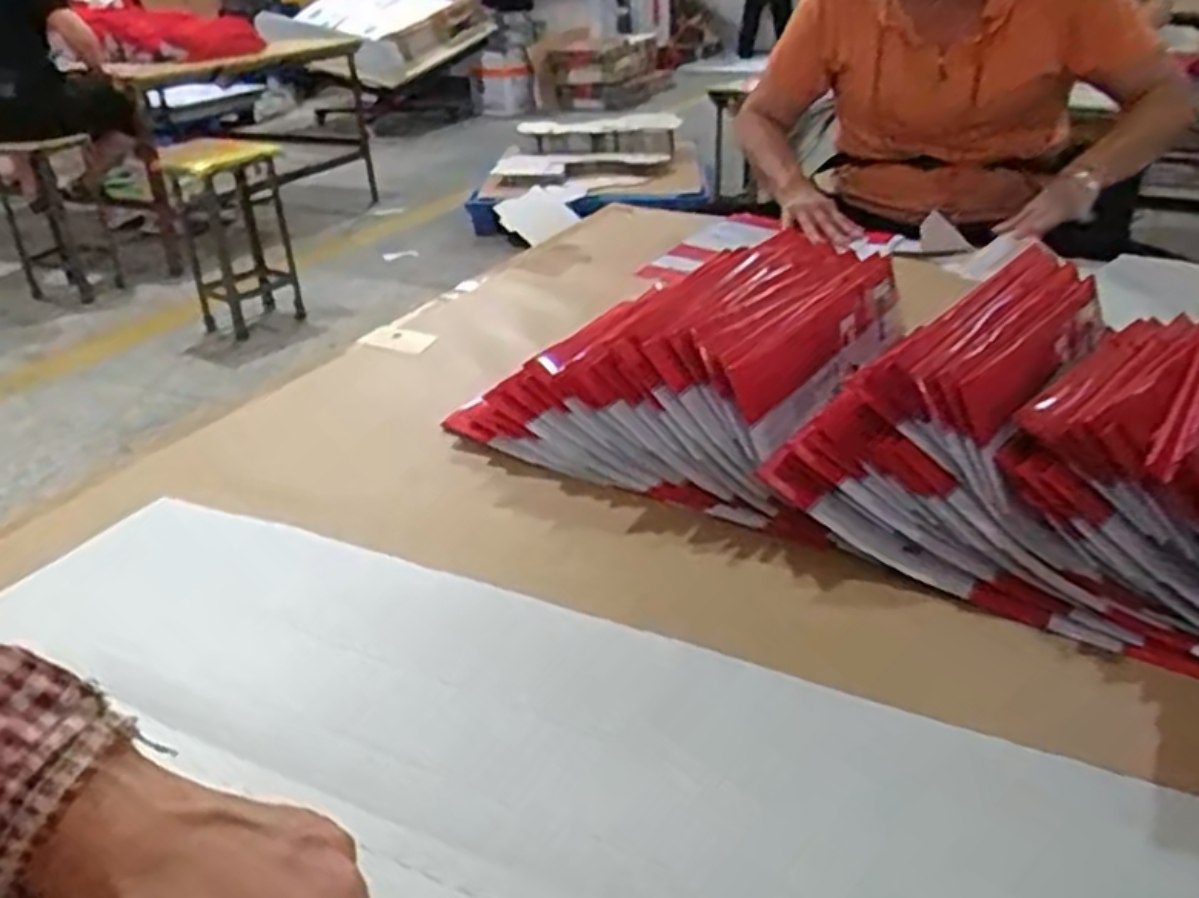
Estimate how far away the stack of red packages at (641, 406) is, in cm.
81.4
